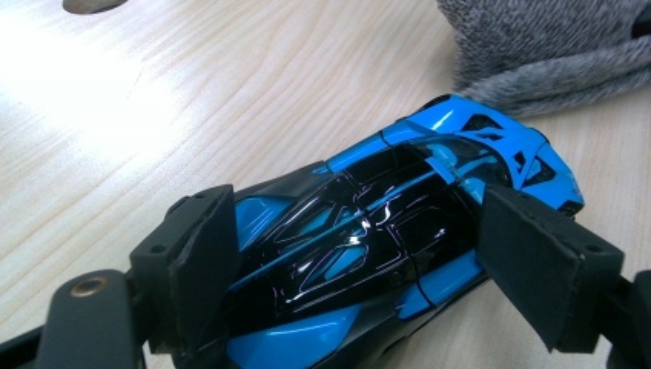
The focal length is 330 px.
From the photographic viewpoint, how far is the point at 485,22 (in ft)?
0.486

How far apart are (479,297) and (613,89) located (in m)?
0.136

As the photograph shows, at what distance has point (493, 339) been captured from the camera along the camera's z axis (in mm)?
108

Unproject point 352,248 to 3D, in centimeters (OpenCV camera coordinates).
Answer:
(0.7, 1.8, 9.3)

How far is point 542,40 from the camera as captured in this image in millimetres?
149

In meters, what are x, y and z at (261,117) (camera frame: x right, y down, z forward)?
(-0.032, -0.034, 0.168)

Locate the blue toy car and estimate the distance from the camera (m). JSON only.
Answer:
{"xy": [384, 231], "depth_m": 0.095}

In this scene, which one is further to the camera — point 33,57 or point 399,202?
point 33,57

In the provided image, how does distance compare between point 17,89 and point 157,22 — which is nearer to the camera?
point 17,89

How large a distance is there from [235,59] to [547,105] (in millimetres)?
169

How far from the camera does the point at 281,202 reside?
0.350 feet

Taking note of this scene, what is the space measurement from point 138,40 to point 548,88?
233 mm

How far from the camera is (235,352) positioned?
0.076 m

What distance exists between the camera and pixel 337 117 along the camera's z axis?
166 mm

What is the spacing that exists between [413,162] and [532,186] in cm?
4.4

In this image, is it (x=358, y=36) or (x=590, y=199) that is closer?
(x=590, y=199)

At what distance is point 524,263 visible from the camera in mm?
70

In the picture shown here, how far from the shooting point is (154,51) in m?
0.200
